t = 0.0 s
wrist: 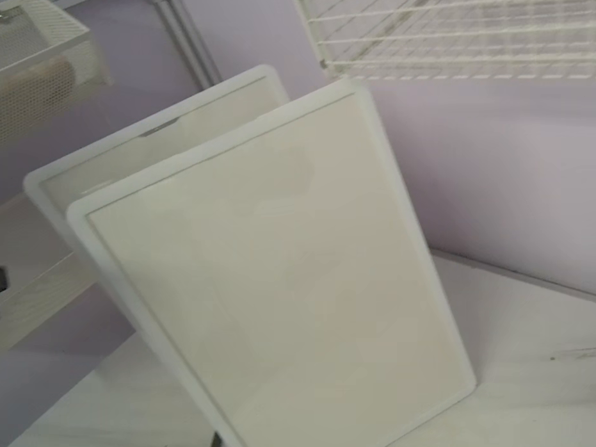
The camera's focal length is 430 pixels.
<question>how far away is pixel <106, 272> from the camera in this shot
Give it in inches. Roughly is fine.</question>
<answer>14 inches</answer>
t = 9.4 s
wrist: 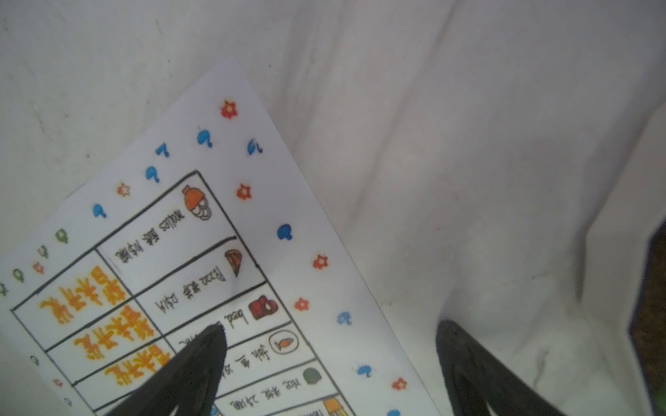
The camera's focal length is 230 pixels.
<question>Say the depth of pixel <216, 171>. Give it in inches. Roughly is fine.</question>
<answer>4 inches</answer>
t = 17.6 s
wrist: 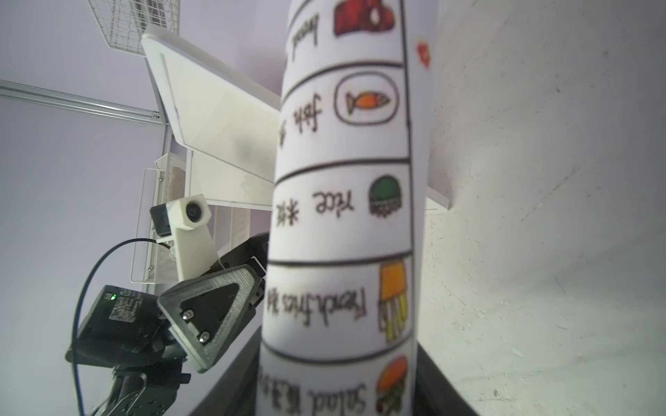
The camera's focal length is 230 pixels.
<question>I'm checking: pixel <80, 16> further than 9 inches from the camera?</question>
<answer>yes</answer>
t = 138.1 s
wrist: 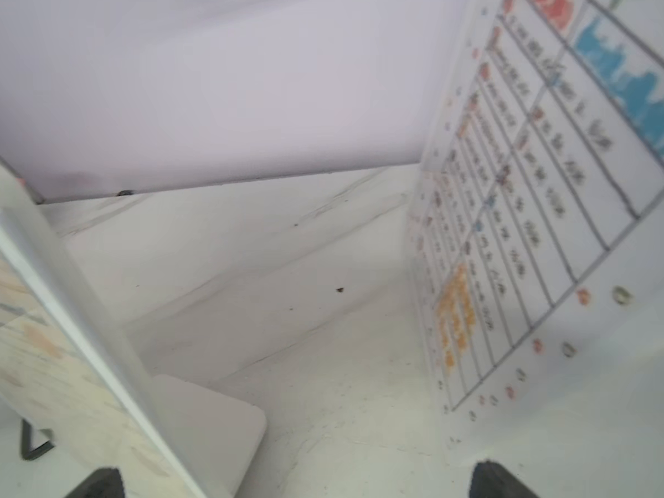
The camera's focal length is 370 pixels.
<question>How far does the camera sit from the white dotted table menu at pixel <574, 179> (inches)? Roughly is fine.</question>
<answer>7 inches</answer>
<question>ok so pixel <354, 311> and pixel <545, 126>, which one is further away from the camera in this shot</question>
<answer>pixel <354, 311></answer>
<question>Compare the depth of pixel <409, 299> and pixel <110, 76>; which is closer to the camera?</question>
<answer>pixel <409, 299></answer>
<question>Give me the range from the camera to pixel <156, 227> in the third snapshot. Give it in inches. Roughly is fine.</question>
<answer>9 inches</answer>
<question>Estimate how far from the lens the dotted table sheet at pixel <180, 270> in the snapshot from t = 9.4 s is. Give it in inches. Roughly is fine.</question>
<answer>4 inches</answer>
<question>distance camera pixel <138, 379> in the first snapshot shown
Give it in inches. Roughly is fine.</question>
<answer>26 inches</answer>
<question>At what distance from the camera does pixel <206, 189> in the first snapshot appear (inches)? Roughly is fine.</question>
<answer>14 inches</answer>
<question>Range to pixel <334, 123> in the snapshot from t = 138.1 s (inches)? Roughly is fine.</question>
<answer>19 inches</answer>
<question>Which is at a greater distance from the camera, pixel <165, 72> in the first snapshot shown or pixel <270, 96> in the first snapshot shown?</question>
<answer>pixel <165, 72> in the first snapshot shown</answer>
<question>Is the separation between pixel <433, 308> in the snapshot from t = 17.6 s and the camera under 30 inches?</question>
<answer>yes</answer>
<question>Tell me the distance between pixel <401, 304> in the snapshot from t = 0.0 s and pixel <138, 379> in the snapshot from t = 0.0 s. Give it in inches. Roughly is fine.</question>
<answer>17 inches</answer>
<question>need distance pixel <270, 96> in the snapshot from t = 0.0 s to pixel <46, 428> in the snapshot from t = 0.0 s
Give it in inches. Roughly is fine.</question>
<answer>21 inches</answer>
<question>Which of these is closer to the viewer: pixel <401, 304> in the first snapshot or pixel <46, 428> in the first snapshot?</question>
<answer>pixel <401, 304> in the first snapshot</answer>
